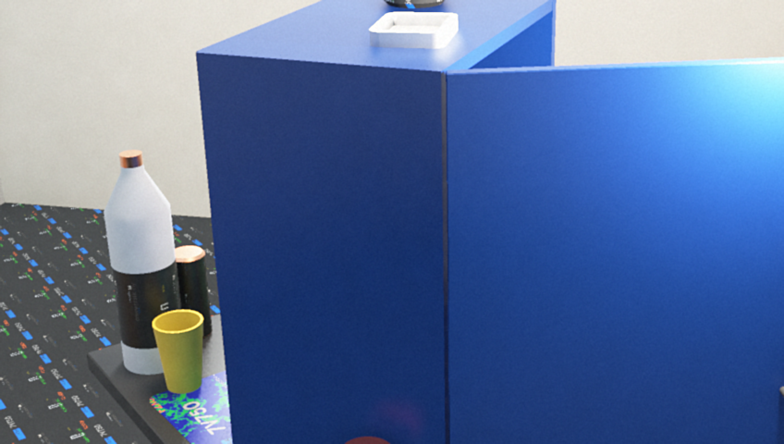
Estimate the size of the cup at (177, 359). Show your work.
Real size ~ 11.1 cm
Edge pixels: (177, 310), (177, 392)
Size in pixels = 392 - 310 = 82 px
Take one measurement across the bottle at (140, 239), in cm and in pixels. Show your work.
Real size ~ 31.8 cm
Edge pixels: (129, 150), (157, 373)
Size in pixels = sqrt((157 - 129)**2 + (373 - 150)**2) = 225 px
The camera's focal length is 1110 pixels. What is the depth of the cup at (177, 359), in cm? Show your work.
Distance from the camera = focal length * real size / size in pixels = 1110 * 11.1 / 82 = 150.3 cm
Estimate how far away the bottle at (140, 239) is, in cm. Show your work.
Distance from the camera = focal length * real size / size in pixels = 1110 * 31.8 / 225 = 156.9 cm
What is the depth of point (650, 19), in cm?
363.4
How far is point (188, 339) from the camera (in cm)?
146.6
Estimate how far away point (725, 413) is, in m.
1.09
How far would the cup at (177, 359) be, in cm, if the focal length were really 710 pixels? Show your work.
Distance from the camera = focal length * real size / size in pixels = 710 * 11.1 / 82 = 96.1 cm
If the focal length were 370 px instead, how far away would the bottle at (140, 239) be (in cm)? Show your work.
Distance from the camera = focal length * real size / size in pixels = 370 * 31.8 / 225 = 52.3 cm
